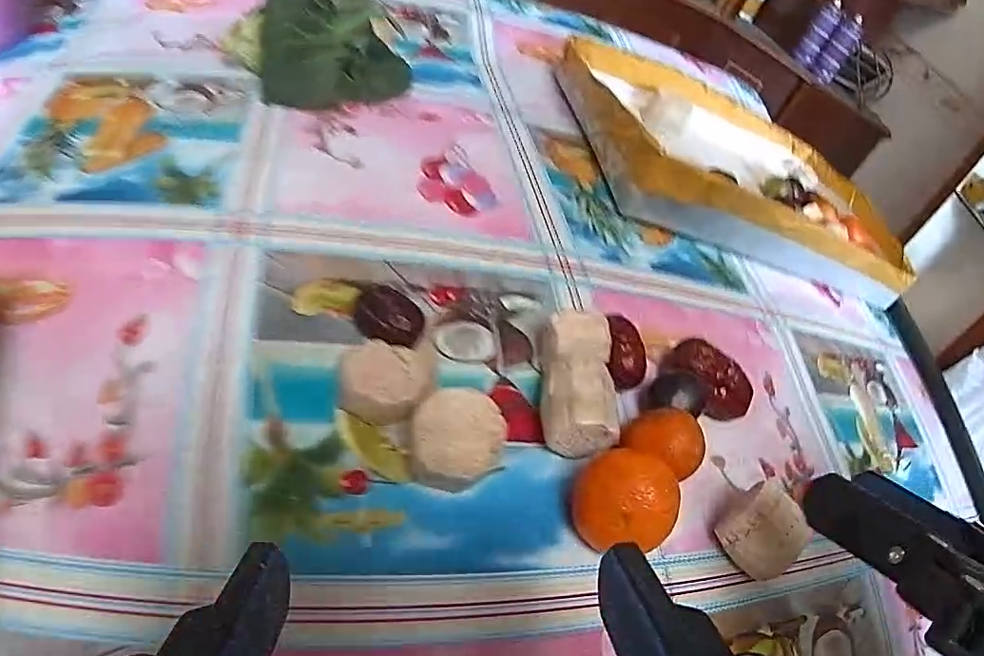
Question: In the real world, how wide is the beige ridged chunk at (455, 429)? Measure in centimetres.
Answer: Edge to edge, the beige ridged chunk at (455, 429) spans 2.9 centimetres.

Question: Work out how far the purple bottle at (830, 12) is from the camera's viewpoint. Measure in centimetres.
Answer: The purple bottle at (830, 12) appears at a camera distance of 97.1 centimetres.

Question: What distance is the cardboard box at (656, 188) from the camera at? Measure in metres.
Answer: The camera is separated from the cardboard box at (656, 188) by 0.288 metres.

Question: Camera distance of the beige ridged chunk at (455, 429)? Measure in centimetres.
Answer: The estimated depth of the beige ridged chunk at (455, 429) from the camera is 17.7 centimetres.

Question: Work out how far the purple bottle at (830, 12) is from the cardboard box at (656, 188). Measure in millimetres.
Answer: The purple bottle at (830, 12) and the cardboard box at (656, 188) sit about 1368 millimetres from each other.

